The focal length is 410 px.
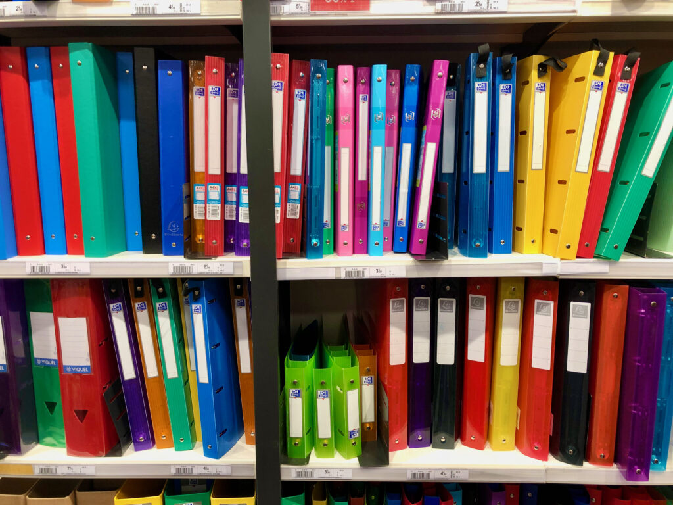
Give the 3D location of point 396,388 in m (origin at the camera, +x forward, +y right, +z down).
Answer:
(1.09, 0.16, 0.36)

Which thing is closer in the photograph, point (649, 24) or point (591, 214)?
point (591, 214)

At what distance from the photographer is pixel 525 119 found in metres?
1.02

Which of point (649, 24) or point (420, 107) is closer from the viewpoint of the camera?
point (420, 107)

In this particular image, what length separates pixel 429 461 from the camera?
108 cm

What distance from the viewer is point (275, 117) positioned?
0.96m

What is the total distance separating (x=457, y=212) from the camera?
3.58ft

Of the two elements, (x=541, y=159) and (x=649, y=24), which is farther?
(x=649, y=24)

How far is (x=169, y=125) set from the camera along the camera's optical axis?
3.28 ft

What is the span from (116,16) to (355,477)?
125 cm

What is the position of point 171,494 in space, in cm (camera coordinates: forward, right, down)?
(119, -48, 70)

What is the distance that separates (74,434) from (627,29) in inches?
78.5

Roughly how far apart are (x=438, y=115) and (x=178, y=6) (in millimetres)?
645

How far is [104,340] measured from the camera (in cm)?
110

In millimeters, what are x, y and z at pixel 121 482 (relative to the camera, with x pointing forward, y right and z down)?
(1289, -675, 723)

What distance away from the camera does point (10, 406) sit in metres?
1.08

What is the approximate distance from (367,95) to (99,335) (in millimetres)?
922

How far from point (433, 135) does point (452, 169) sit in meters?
0.12

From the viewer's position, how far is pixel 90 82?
970 millimetres

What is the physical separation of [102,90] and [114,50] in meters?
0.46

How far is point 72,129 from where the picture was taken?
1010mm
